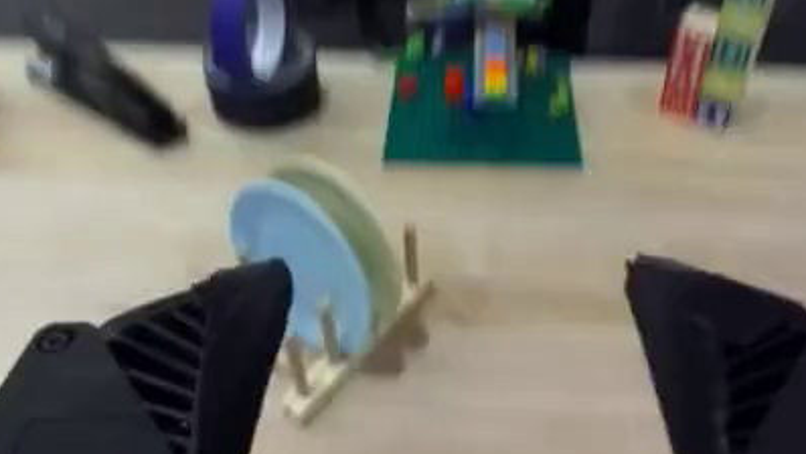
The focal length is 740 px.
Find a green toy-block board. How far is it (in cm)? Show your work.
Location: (438, 132)
Edge pixels: (391, 109), (574, 109)
Size in the image = 574 - 391 = 183 px
Real size ≈ 15.7 cm
Distance from the camera = focal length · real size / size in the image = 740 · 15.7 / 183 = 63.5 cm
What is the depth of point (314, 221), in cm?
39.0
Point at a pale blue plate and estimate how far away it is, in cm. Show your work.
Location: (280, 228)
Edge pixels: (252, 183), (358, 351)
Size in the image = √((358 - 252)² + (351 - 183)²) = 199 px
Real size ≈ 11.1 cm
Distance from the camera = focal length · real size / size in the image = 740 · 11.1 / 199 = 41.3 cm
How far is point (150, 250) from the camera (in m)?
0.526
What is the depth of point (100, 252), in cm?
52.4
